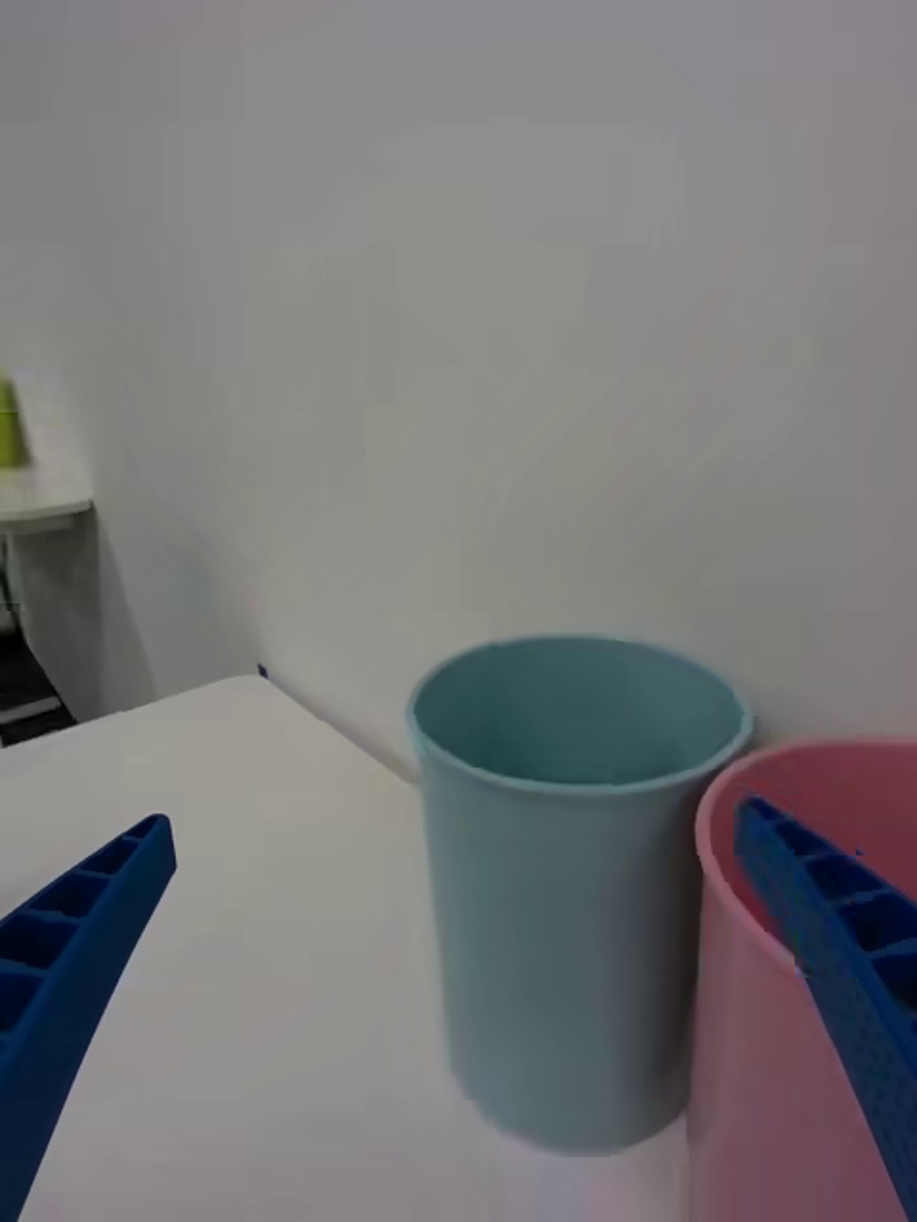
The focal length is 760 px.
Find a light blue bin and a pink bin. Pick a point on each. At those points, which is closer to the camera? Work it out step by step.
Light blue bin: pixel (564, 917), depth ~ 32.2 cm
Pink bin: pixel (763, 1068), depth ~ 23.7 cm
Compare the depths: 23.7 < 32.2
Answer: pink bin
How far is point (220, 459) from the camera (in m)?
0.887
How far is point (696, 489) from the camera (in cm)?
38.8
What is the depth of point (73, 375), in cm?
131.1
